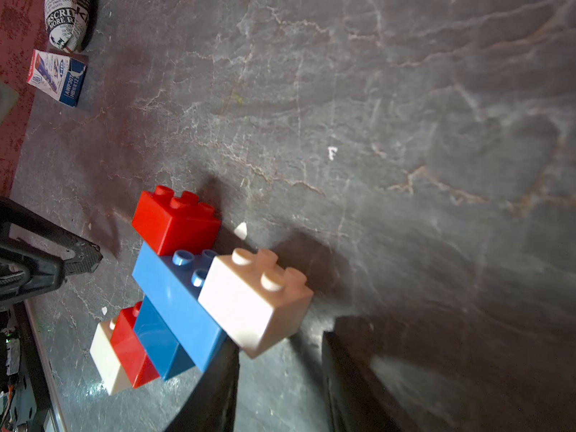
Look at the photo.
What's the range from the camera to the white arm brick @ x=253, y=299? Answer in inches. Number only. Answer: 3.2
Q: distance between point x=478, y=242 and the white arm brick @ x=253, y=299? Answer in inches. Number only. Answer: 2.9
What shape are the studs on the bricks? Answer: Round, short cylinders
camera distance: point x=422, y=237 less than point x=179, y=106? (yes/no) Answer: Yes.
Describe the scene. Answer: A group of red, white and blue toy bricks sits on a grey surface with cracks running across it. Dark gripper fingers reach in from the bottom edge, and another black mechanical part is at the left. A small box and a printed cylindrical object are in the top left corner.
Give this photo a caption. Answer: Colourful toy bricks sit on a cracked grey surface in front of a gripper.
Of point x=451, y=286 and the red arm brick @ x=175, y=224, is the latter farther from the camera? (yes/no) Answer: Yes.
